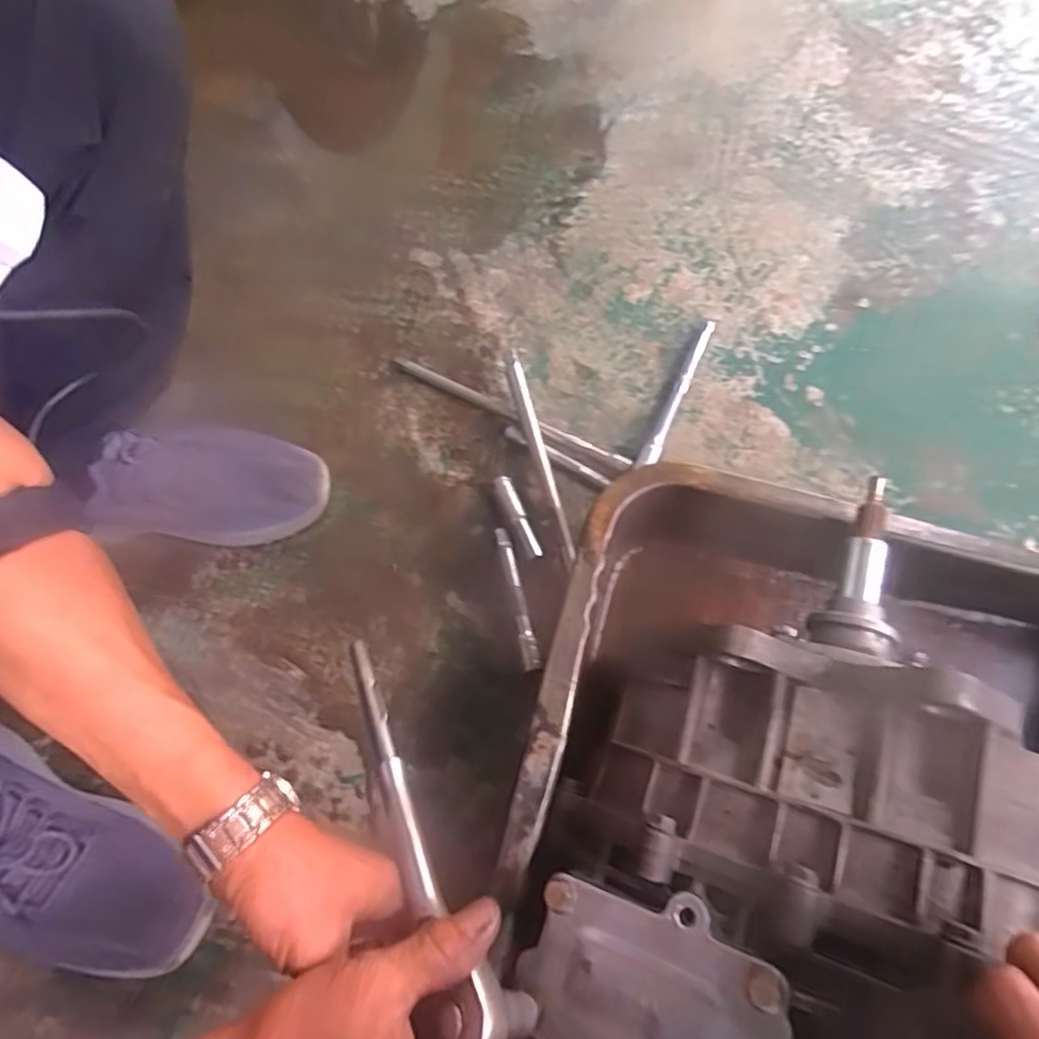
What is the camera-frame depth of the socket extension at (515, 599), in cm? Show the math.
Opposite edges: (501, 528), (534, 672)
Physical size across the view: about 12.3 cm
Size in pixels = sqrt((534 - 501)^2 + (672 - 528)^2) = 148 px
Focal length: about 660 px
Distance = focal length * physical size / size in pixels = 660 * 12.3 / 148 = 54.9 cm
